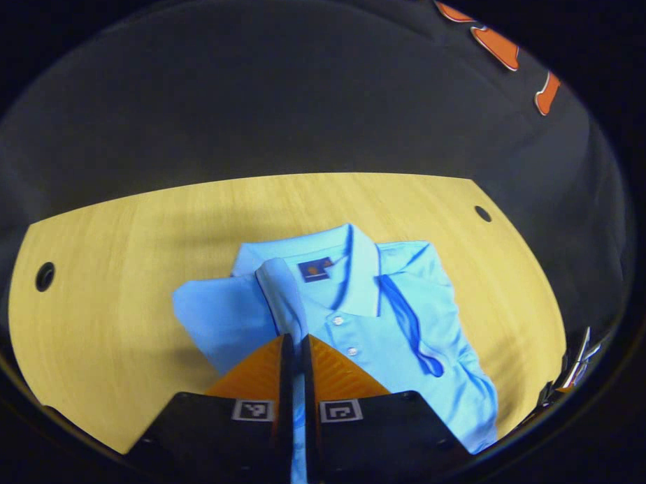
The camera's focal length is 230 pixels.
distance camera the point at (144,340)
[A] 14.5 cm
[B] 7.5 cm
[A] 14.5 cm
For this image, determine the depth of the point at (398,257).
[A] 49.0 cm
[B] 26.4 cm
[B] 26.4 cm
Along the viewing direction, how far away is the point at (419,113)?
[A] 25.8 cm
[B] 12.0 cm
[A] 25.8 cm
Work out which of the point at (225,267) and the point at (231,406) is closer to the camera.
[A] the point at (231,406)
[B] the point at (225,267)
[A] the point at (231,406)
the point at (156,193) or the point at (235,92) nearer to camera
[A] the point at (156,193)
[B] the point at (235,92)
[B] the point at (235,92)
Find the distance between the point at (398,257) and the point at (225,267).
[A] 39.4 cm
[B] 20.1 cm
[B] 20.1 cm
